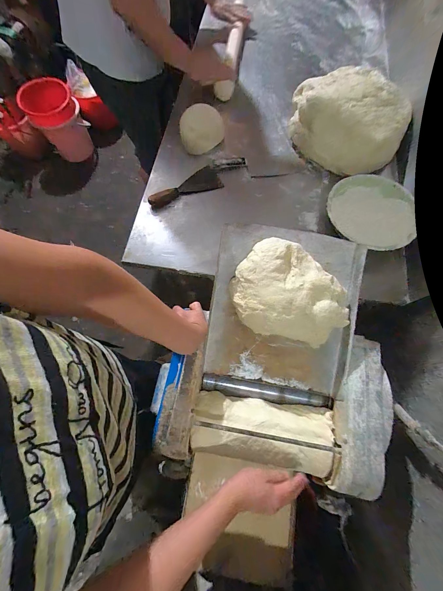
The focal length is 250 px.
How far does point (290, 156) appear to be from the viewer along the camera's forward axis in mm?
733

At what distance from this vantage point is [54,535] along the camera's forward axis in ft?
0.613

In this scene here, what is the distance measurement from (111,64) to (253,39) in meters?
0.538

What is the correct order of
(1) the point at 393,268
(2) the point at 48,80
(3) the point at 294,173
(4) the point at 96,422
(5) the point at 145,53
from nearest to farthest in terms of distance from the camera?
(4) the point at 96,422
(1) the point at 393,268
(3) the point at 294,173
(5) the point at 145,53
(2) the point at 48,80

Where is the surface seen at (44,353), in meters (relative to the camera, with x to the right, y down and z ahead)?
(-0.164, 0.053, 0.235)

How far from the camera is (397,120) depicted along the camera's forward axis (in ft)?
2.136

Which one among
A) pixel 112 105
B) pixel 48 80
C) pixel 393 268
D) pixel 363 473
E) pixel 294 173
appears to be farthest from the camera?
pixel 48 80

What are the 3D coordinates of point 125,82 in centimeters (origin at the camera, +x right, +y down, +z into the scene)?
(-36.7, -81.1, 96.7)

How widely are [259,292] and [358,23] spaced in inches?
43.65

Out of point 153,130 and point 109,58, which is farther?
point 153,130

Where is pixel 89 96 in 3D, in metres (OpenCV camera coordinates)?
(-0.765, -1.156, 1.471)

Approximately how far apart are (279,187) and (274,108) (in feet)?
1.002

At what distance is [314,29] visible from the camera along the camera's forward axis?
90.1cm

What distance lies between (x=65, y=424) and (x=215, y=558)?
0.824 meters

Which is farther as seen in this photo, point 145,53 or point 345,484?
point 145,53

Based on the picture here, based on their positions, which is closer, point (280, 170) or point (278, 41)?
point (280, 170)

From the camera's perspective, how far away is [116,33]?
79.5 cm

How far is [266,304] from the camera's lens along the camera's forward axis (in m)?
0.504

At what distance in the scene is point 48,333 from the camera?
0.830 ft

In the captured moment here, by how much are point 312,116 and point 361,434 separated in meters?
0.765

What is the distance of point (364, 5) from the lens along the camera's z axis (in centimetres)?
92.1

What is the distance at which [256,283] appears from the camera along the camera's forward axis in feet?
1.672

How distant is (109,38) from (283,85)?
597mm
